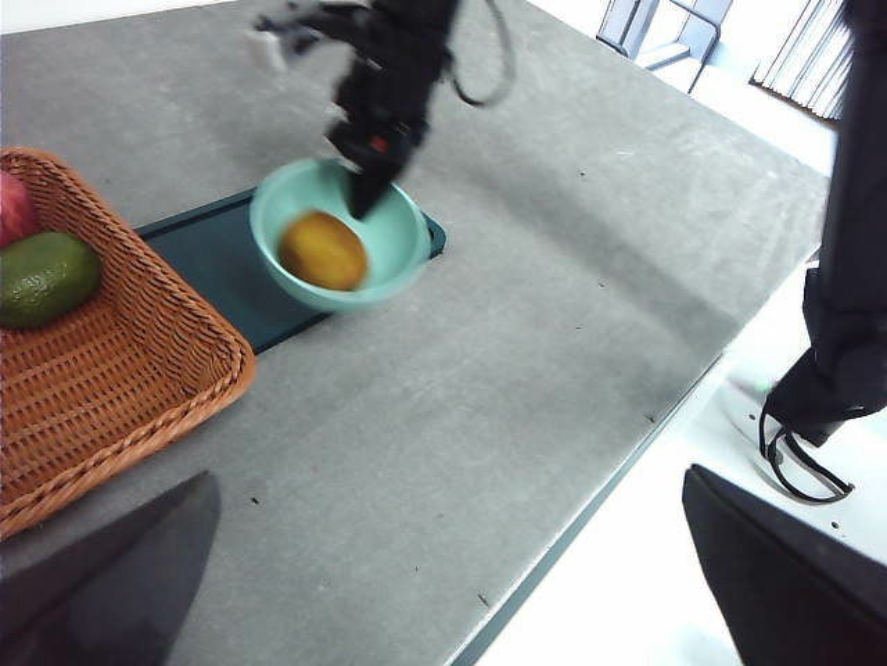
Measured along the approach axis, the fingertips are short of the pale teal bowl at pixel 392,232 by 17.1 inches.
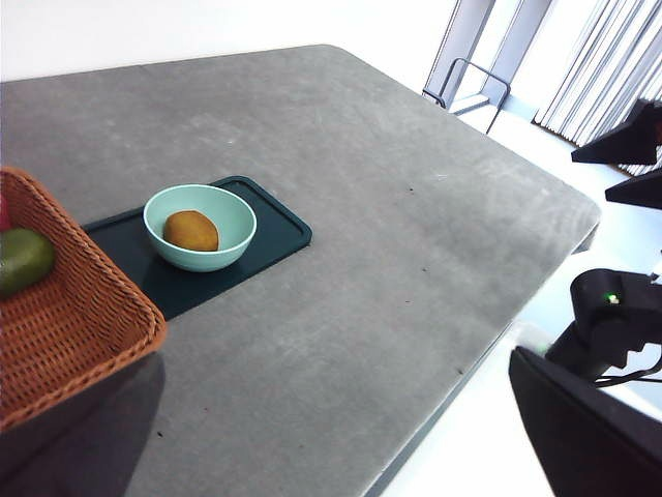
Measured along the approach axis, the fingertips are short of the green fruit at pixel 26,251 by 11.7 inches.
